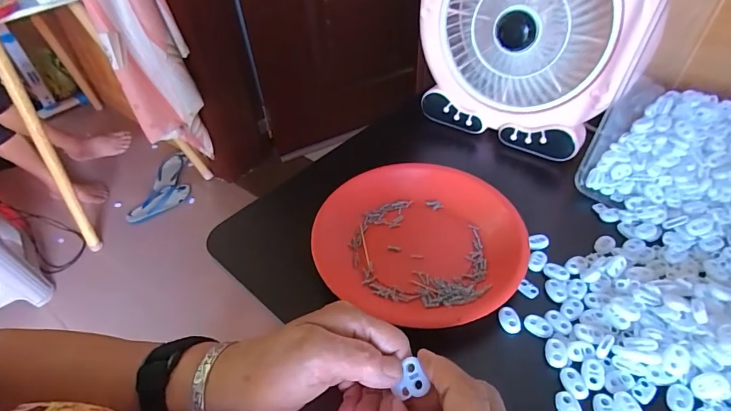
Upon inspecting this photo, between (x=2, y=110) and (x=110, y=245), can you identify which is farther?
(x=110, y=245)

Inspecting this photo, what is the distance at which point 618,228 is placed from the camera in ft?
1.372

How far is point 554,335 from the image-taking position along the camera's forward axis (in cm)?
33.6

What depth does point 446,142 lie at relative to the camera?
0.565 m

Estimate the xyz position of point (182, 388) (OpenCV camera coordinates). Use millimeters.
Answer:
(-107, 107, 243)

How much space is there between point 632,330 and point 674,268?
86 mm

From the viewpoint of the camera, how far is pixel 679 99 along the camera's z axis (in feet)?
1.513

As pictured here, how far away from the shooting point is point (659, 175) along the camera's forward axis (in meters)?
0.428

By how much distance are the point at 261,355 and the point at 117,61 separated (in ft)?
4.069

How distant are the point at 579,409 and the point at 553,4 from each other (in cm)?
38.1

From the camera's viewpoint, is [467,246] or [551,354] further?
[467,246]

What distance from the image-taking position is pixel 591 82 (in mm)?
430

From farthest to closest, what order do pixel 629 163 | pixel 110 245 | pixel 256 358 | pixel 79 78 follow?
pixel 79 78 → pixel 110 245 → pixel 629 163 → pixel 256 358

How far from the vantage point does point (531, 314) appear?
1.151 feet

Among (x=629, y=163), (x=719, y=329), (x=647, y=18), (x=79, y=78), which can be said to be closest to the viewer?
(x=719, y=329)

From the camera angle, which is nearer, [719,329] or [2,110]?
[719,329]

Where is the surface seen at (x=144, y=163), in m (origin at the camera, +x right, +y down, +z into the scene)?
(-1.016, -0.194, 1.914)

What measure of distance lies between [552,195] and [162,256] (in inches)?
55.48

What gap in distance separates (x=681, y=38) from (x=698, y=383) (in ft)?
1.177

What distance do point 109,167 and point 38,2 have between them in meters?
0.915

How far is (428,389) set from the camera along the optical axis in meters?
0.245

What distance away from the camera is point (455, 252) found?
0.405m

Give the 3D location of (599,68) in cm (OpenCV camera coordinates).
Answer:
(23.6, -13.9, 42.0)
